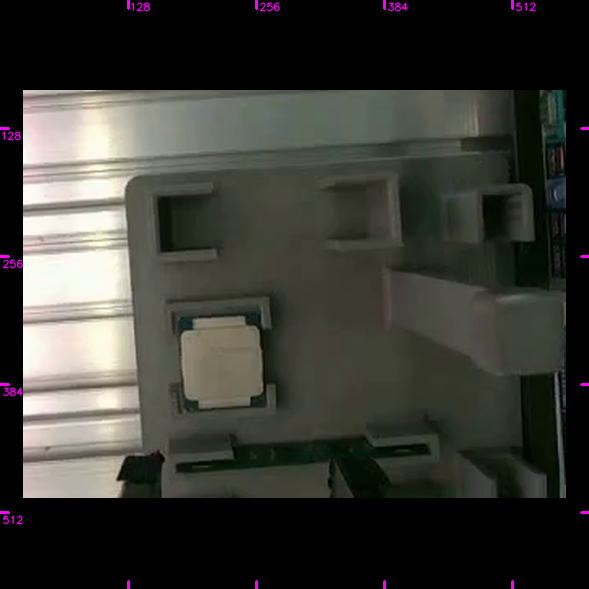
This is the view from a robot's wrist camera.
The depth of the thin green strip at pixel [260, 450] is 361 millimeters.
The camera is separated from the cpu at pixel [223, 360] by 344 millimeters.
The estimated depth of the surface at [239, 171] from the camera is 348 millimeters.
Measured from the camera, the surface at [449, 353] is 379 millimeters away.
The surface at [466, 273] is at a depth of 376 millimeters.
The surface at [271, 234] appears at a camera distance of 355 millimeters.
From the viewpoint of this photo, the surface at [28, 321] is 346 millimeters away.
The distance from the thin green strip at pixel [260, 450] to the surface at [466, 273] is 153 millimeters.
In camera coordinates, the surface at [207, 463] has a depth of 344 millimeters.
